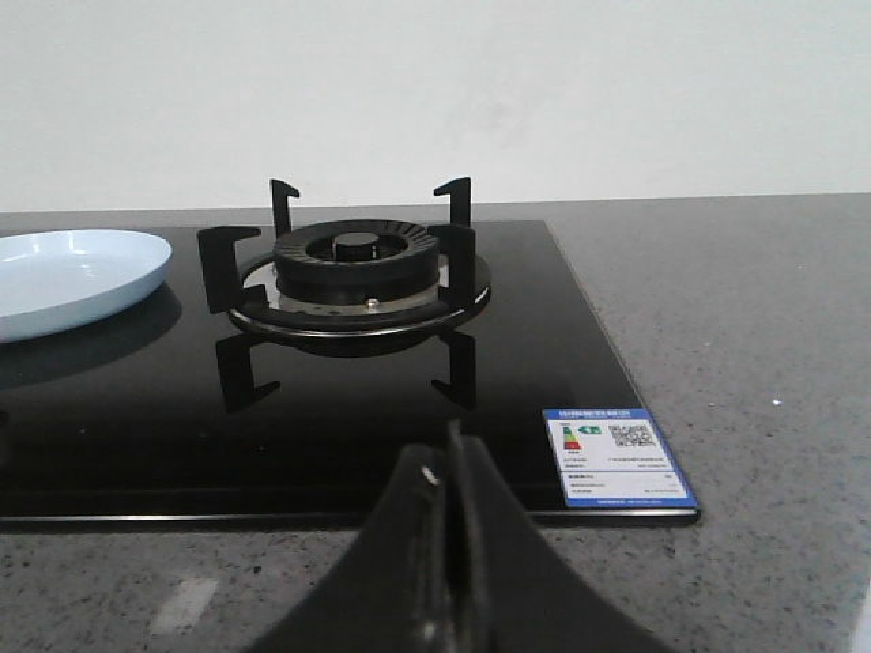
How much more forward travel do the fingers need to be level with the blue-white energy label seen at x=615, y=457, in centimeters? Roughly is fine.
Around 13 cm.

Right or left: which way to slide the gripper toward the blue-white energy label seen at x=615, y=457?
Right.

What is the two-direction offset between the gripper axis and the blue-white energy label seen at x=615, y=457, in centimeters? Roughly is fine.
Right: 7 cm, then down: 8 cm.

